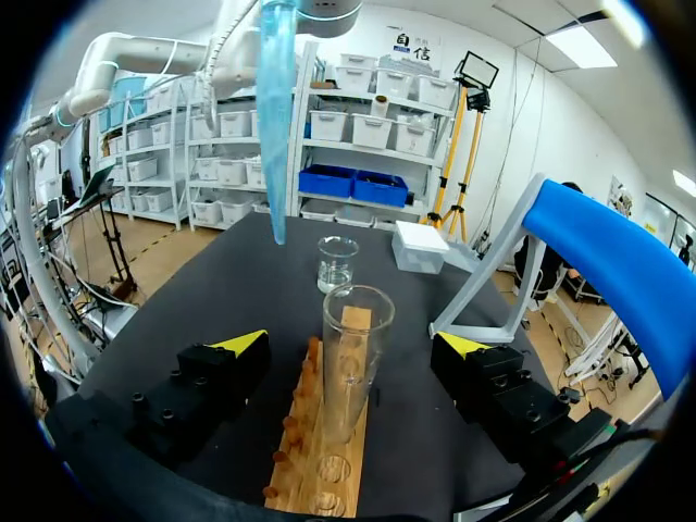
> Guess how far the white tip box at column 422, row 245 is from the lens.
~458 millimetres.
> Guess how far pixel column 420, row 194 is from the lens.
~2224 millimetres.
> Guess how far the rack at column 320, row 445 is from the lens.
~153 millimetres.
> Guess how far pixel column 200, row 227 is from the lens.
~2135 millimetres.
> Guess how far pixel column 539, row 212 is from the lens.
~191 millimetres.
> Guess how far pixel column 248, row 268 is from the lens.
~413 millimetres.
